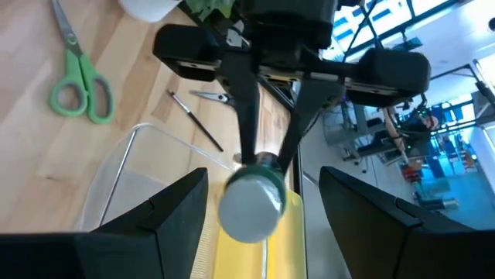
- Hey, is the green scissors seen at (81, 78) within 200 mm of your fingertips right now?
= No.
